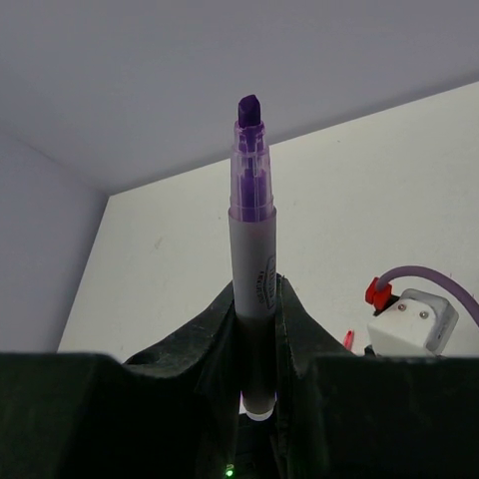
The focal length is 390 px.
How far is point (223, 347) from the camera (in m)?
0.09
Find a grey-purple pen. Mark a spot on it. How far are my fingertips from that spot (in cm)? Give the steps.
Where the fingertips would meet: pixel (260, 286), depth: about 14.9 cm
Grey-purple pen: pixel (251, 212), depth: about 8.9 cm
Forward = object depth - fingertip depth = 8.9 - 14.9 = -6.0 cm
Right of the fingertips: about 0.0 cm
Down from the fingertips: about -2.4 cm
Straight-line distance = sqrt(forward^2 + right^2 + down^2) = sqrt((-6.0)^2 + 0.0^2 + (-2.4)^2) = 6.5 cm
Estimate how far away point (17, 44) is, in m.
0.63
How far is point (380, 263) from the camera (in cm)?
53.1
